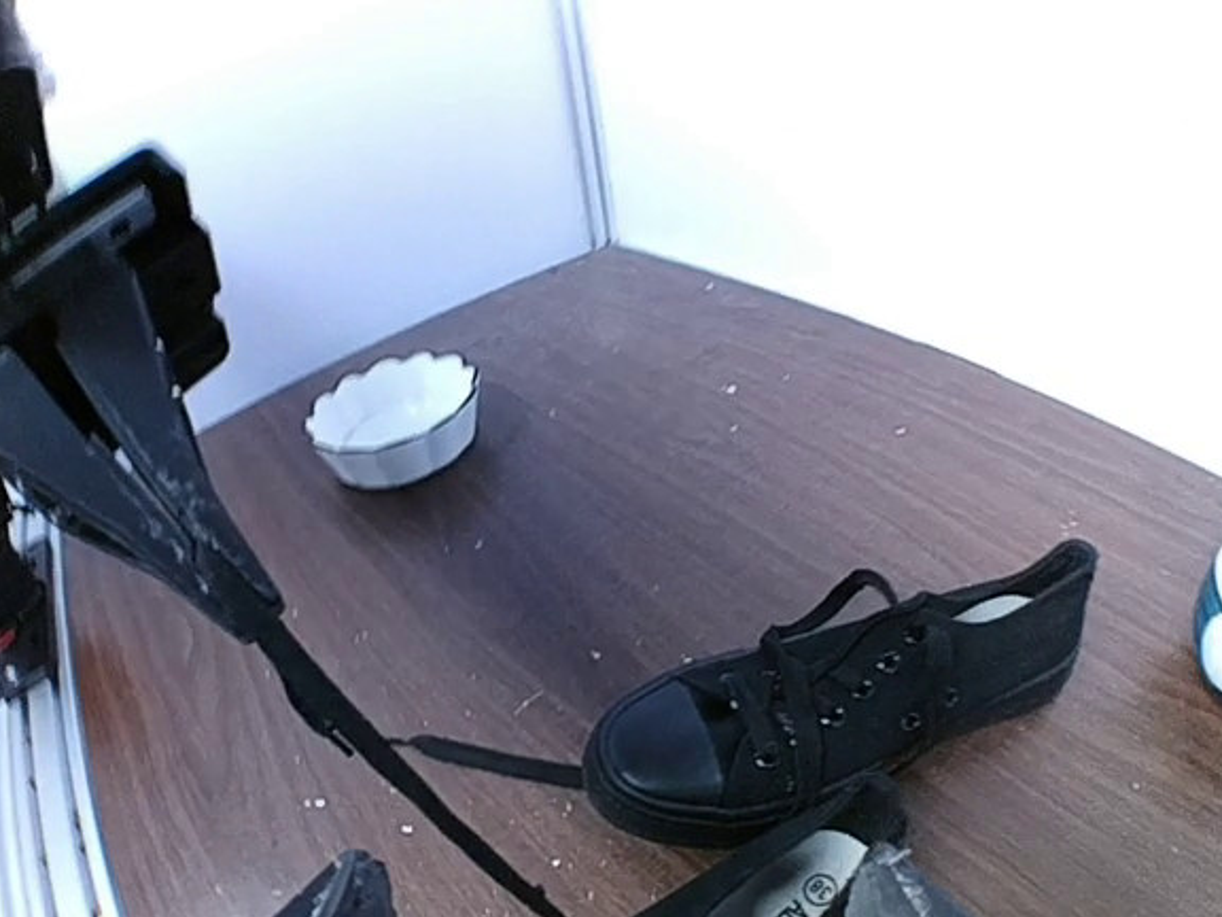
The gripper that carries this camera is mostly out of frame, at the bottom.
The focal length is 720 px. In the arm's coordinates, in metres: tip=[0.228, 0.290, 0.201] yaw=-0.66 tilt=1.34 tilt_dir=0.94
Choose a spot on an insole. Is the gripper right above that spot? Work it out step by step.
Insole: at (794, 890)
Where the gripper would land: below the image
Error right in the image ≈ 0.044 m
Error up in the image ≈ 0.049 m
Image right, in the arm's axes = (cos(yaw), sin(yaw)) = (cos(-0.66), sin(-0.66)) = (0.790, -0.613)
Image up, in the arm's axes = (-sin(yaw), cos(yaw)) = (0.613, 0.790)
Move = error right × image right + error up × image up = 0.044 × (0.790, -0.613) + 0.049 × (0.613, 0.790) = (0.065, 0.012) m
Goal = tip + move = (0.228, 0.290) + (0.065, 0.012) = (0.293, 0.302) m
Length of the move = √(0.065² + 0.012²) = 0.066 m
Lined up (within 0.02 m)? 0.066 ≥ 0.02, so no
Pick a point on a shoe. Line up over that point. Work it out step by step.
Shoe: at (737, 741)
Where the gripper would land: below the image
Error right in the image ≈ 0.033 m
Error up in the image ≈ 0.118 m
Image right, in the arm's axes = (cos(yaw), sin(yaw)) = (cos(-0.66), sin(-0.66)) = (0.790, -0.613)
Image up, in the arm's axes = (-sin(yaw), cos(yaw)) = (0.613, 0.790)
Move = error right × image right + error up × image up = 0.033 × (0.790, -0.613) + 0.118 × (0.613, 0.790) = (0.098, 0.073) m
Goal = tip + move = (0.228, 0.290) + (0.098, 0.073) = (0.326, 0.363) m
Length of the move = √(0.098² + 0.073²) = 0.122 m
Lined up before moving (within 0.02 m)? 0.122 ≥ 0.02, so no
